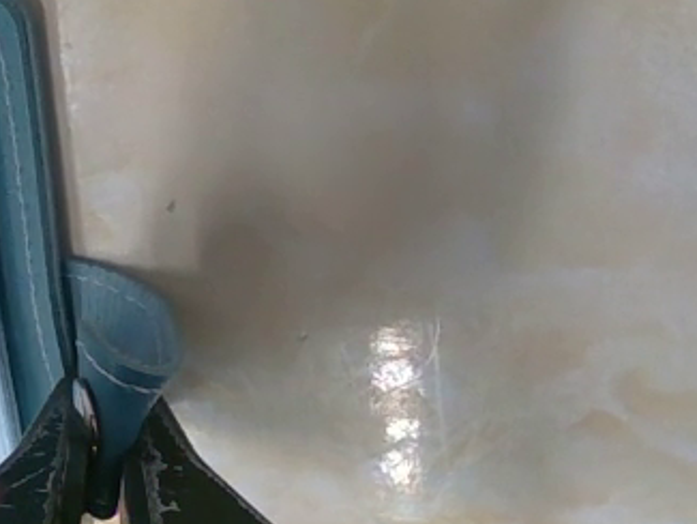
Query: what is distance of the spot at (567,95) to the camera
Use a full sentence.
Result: The spot at (567,95) has a depth from the camera of 10.4 centimeters.
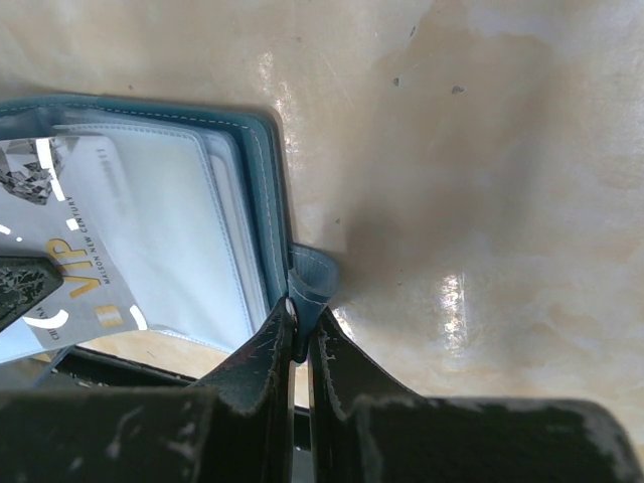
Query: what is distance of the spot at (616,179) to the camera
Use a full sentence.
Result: The spot at (616,179) has a depth from the camera of 8.9 centimeters.
